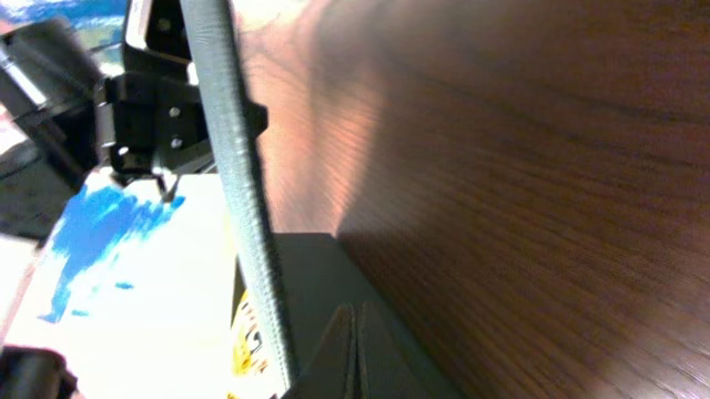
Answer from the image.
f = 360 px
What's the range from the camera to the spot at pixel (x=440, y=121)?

0.183 meters

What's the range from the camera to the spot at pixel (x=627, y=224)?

0.107 meters

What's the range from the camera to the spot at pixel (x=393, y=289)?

0.220 meters

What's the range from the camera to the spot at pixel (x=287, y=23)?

0.438 meters

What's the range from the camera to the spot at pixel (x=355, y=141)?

0.268 meters

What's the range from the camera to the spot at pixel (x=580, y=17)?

0.120 meters

